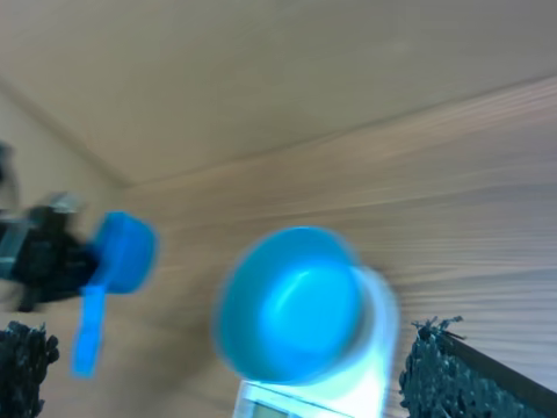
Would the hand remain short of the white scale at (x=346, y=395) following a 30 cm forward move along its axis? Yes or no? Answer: No
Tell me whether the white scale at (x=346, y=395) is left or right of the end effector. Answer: right
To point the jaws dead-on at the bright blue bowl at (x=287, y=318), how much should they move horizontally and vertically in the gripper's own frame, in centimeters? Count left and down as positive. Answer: -6.3, 22.5
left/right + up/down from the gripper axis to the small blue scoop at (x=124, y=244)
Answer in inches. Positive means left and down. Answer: 4.3, 4.8
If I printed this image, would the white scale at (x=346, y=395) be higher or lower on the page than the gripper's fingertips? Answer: Lower
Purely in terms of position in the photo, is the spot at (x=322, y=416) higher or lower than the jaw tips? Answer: Lower
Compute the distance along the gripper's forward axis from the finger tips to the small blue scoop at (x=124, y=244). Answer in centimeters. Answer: 25.9
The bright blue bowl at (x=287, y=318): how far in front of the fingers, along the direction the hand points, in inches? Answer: 10.6
